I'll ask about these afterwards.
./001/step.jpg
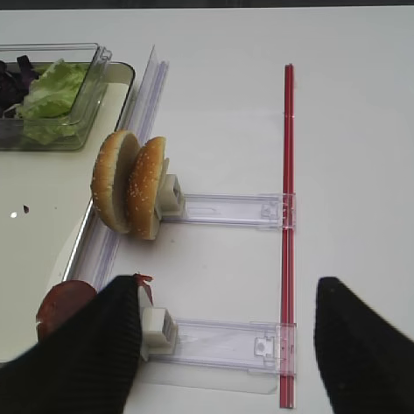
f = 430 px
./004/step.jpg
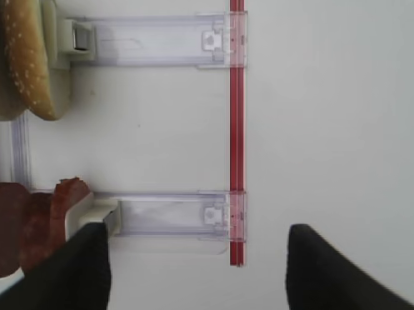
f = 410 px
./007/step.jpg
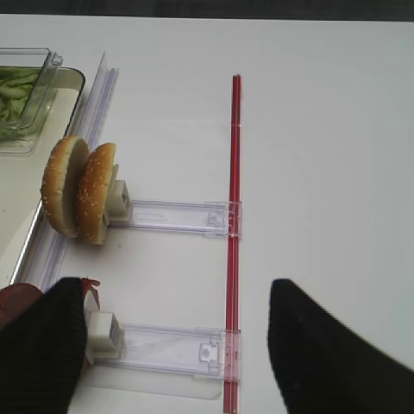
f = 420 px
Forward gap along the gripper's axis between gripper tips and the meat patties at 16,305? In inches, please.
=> Around 6.3 inches forward.
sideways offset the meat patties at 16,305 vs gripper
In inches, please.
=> Approximately 4.6 inches to the left.
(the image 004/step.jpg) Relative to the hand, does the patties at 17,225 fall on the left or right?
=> Going by the photo, left.
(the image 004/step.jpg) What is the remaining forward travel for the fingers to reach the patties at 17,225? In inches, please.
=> Something like 5.1 inches.
